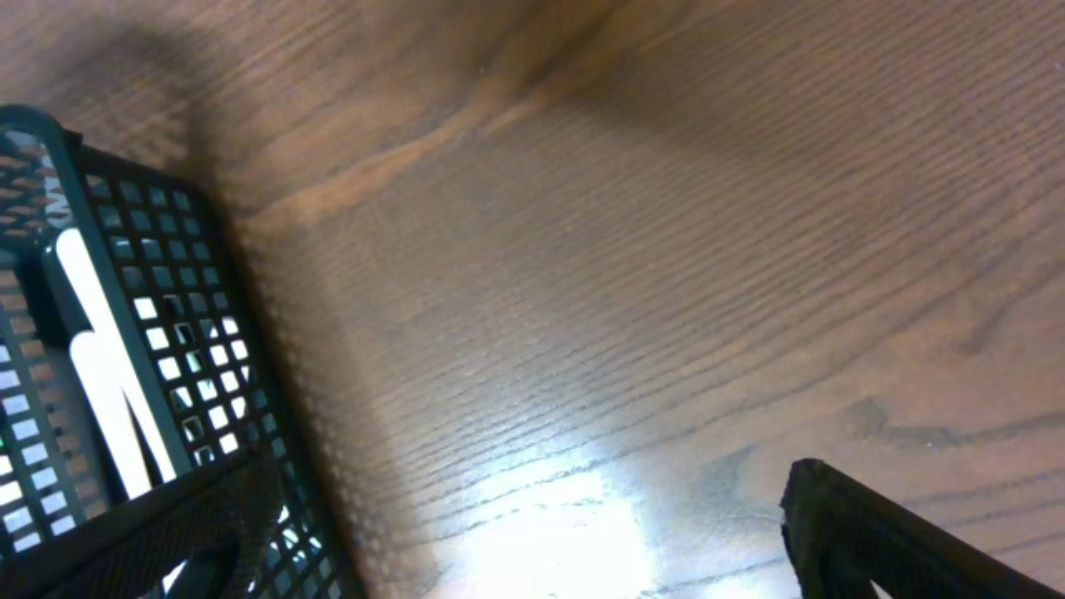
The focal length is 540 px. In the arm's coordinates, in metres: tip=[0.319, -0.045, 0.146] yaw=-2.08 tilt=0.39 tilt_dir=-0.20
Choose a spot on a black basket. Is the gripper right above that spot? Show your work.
Black basket: pixel (72, 188)
Where the gripper would land: (571, 354)
Gap right in the image: about -0.170 m
Gap up in the image: about 0.067 m
Image right, in the arm's axes = (cos(yaw), sin(yaw)) = (cos(-2.08), sin(-2.08)) = (-0.487, -0.873)
Image up, in the arm's axes = (-sin(yaw), cos(yaw)) = (0.873, -0.487)
Move = gap right * image right + gap up * image up = -0.170 * (-0.487, -0.873) + 0.067 * (0.873, -0.487) = (0.141, 0.116) m
New position = tip + move = (0.319, -0.045) + (0.141, 0.116) = (0.460, 0.071) m
Length of the move = sqrt(0.141^2 + 0.116^2) = 0.183 m
Lined up (within 0.02 m)? 0.183 >= 0.02, so no
